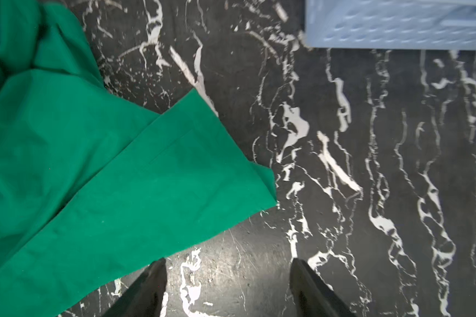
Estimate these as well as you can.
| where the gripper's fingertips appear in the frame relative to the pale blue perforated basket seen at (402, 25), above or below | below |
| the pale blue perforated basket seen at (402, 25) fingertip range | 0.218 m |
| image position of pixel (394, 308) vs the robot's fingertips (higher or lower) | lower |
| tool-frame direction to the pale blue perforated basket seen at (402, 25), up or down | up |
